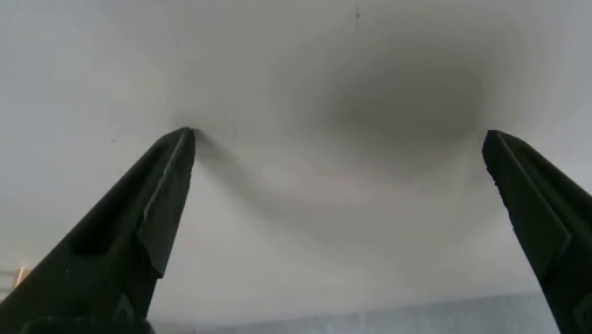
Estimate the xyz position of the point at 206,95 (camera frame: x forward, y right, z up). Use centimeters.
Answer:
(12.2, -2.8, 2.3)

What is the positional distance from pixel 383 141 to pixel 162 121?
77 millimetres

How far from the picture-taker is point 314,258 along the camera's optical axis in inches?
8.34

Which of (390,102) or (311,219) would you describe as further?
(311,219)

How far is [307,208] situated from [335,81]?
7.3 centimetres

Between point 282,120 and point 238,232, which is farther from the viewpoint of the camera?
point 238,232

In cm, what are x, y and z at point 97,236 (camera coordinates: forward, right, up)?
(8.4, -4.2, -1.5)

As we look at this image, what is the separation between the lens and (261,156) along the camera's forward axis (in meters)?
0.145

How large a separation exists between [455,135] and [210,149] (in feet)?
0.292

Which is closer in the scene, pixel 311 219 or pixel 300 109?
pixel 300 109

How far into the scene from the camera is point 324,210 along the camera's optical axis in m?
0.174

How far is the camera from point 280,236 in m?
0.191

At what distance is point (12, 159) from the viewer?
149 millimetres

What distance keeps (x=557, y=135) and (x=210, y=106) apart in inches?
4.85

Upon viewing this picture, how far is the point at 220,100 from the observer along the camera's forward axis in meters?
0.123

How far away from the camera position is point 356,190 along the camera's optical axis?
16.2 cm

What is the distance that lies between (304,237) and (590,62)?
0.445 ft

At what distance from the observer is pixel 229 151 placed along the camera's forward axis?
14.4cm

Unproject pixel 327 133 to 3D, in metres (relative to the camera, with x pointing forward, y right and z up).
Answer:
(0.135, 0.011, 0.012)

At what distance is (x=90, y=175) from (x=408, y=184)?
0.127m

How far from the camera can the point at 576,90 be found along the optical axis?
114 mm
